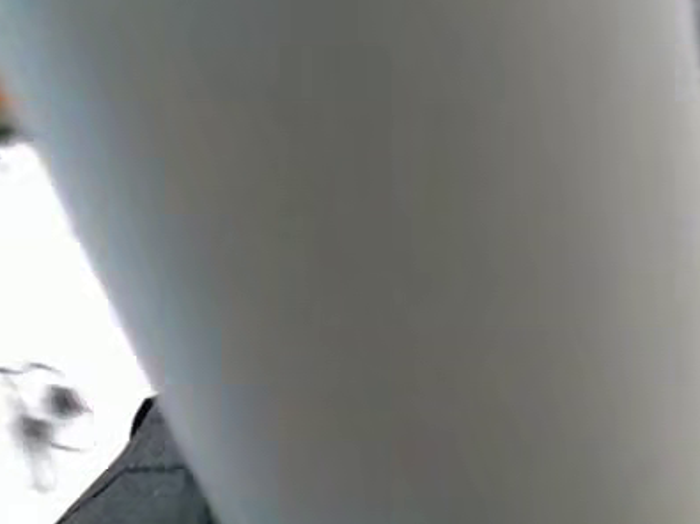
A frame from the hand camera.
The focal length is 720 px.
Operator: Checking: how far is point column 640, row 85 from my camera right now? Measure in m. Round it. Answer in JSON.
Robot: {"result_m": 0.05}
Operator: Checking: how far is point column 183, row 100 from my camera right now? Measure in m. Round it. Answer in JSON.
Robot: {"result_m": 0.05}
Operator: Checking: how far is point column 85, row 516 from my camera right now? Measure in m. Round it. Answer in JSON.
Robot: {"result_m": 0.07}
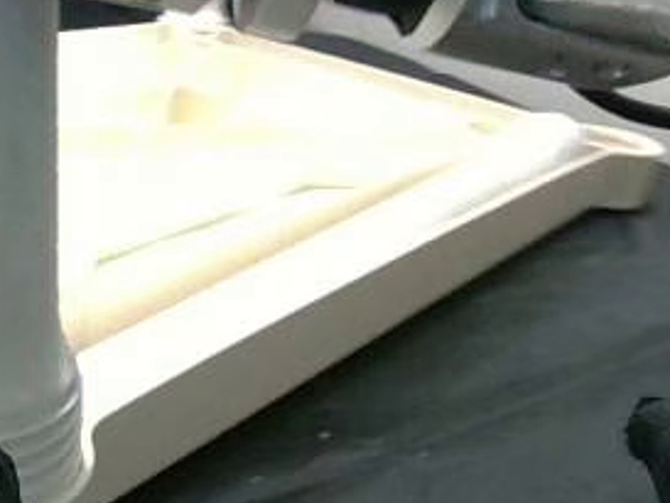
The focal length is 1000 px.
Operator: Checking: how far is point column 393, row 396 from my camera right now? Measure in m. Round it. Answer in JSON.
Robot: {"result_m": 0.33}
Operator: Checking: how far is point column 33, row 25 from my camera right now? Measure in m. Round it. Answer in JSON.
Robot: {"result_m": 0.17}
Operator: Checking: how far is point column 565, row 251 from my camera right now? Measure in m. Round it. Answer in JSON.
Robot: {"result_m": 0.48}
